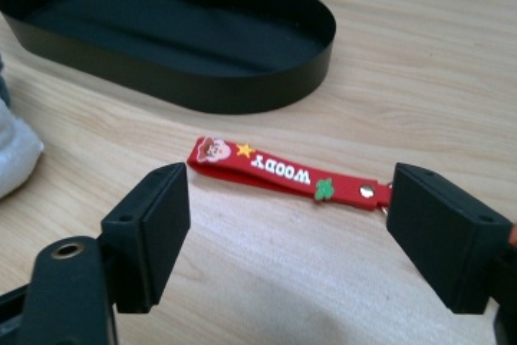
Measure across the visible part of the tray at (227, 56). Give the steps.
Real span ≈ 22.4 cm
Opposite edges: (43, 56), (329, 56)
Span in pixels = 329 - 43 = 286 px
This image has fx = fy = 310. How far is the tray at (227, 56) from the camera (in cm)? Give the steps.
Distance = focal length · real span / span in pixels = 310 · 22.4 / 286 = 24.3 cm
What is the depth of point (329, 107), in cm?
21.8
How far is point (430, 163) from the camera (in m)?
0.19
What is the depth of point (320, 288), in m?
0.14
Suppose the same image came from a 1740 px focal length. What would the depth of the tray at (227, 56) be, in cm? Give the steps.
Distance = focal length · real span / span in pixels = 1740 · 22.4 / 286 = 136.3 cm
